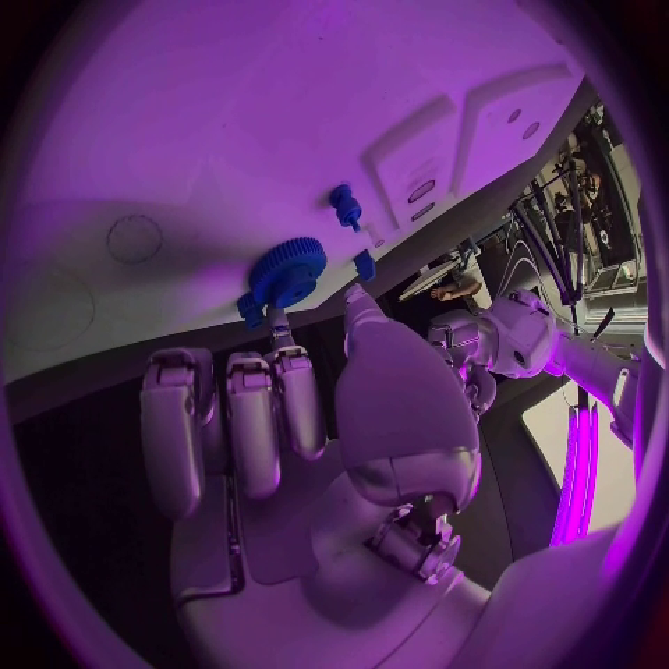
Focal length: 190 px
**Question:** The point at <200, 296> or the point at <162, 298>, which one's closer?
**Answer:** the point at <162, 298>

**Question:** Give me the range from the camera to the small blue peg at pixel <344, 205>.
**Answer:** approx. 0.093 m

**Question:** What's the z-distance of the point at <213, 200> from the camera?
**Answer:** approx. 0.059 m

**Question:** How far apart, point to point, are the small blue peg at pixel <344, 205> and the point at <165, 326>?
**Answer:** approx. 0.140 m

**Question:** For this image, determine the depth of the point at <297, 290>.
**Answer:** approx. 0.139 m

